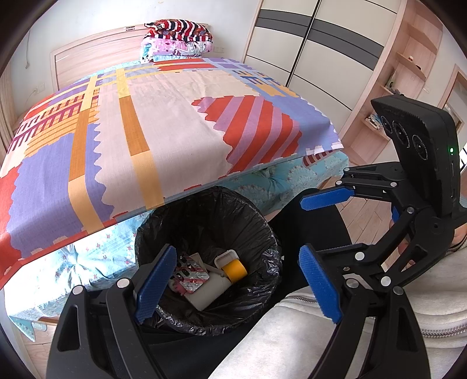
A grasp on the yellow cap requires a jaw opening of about 4 cm.
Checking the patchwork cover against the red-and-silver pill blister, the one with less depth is the patchwork cover.
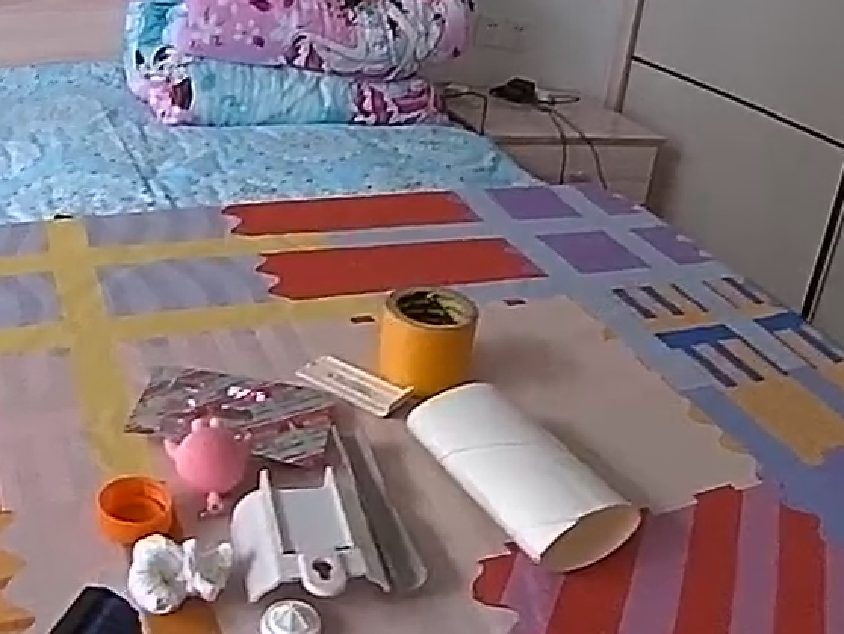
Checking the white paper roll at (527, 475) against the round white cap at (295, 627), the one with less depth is the round white cap.
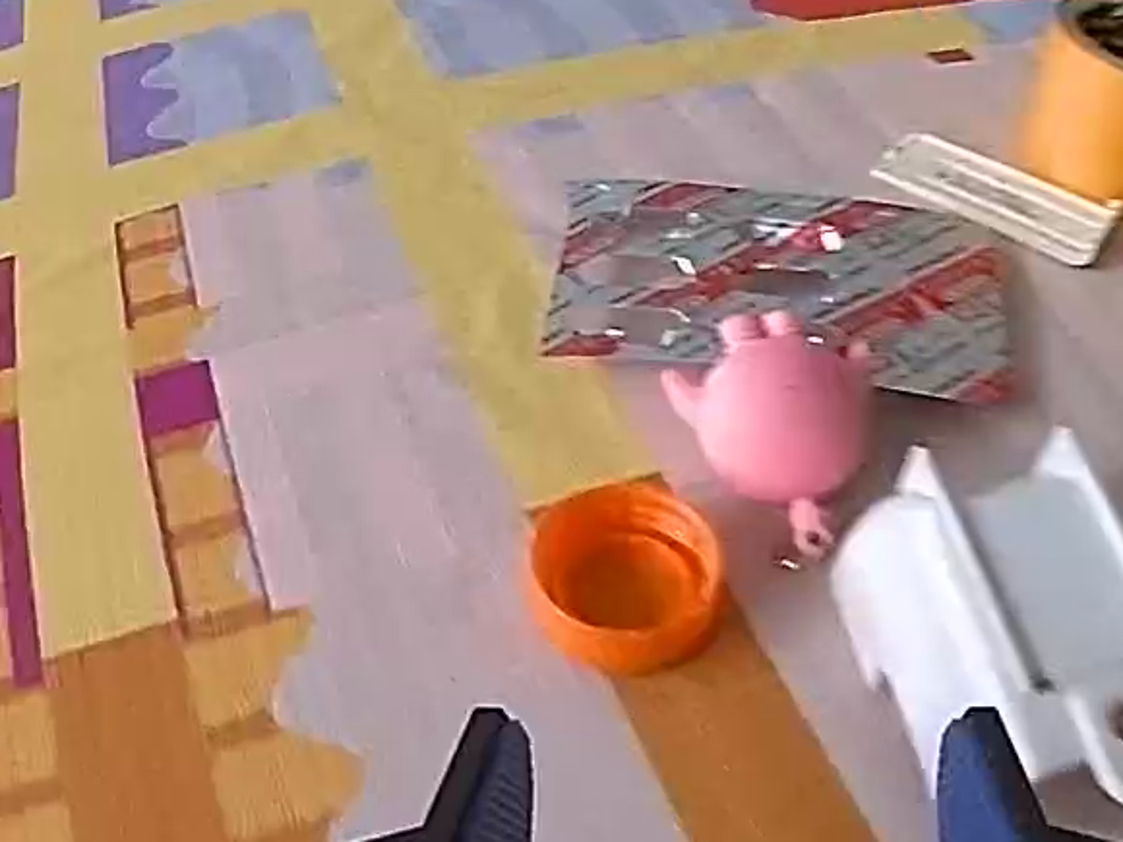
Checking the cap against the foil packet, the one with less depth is the cap.
